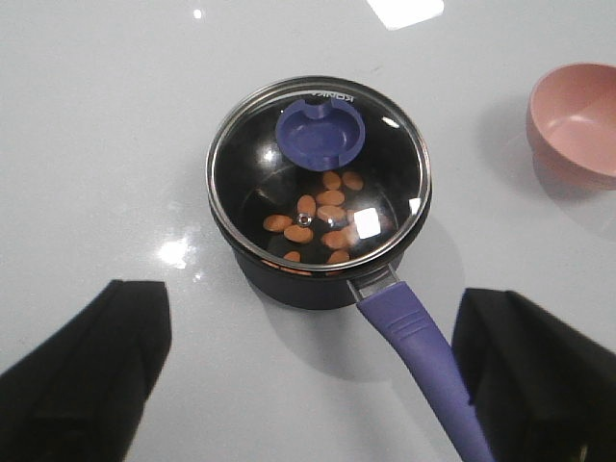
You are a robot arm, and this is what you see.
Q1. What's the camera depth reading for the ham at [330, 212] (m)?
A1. 0.348 m

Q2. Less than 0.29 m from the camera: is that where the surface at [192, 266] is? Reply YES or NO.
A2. NO

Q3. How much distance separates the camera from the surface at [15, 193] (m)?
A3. 0.462 m

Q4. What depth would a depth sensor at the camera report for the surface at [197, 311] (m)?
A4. 0.401 m

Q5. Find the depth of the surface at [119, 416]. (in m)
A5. 0.077 m

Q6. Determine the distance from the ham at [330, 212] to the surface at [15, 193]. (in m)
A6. 0.322 m

